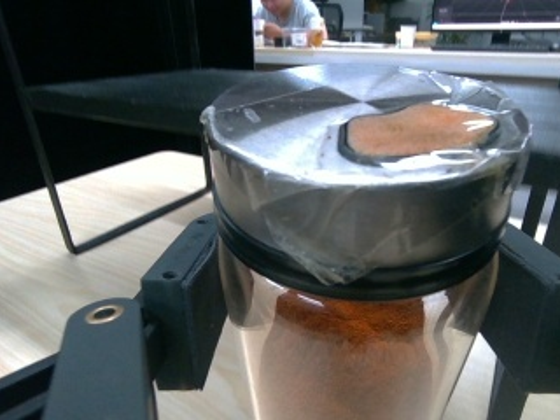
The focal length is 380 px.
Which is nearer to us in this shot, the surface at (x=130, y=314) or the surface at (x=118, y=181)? the surface at (x=130, y=314)
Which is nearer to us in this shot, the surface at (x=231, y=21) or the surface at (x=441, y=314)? the surface at (x=441, y=314)
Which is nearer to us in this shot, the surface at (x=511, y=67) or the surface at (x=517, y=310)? the surface at (x=517, y=310)
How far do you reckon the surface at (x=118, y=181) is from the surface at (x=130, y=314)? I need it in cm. 60.7 cm
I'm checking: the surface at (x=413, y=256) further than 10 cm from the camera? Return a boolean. false
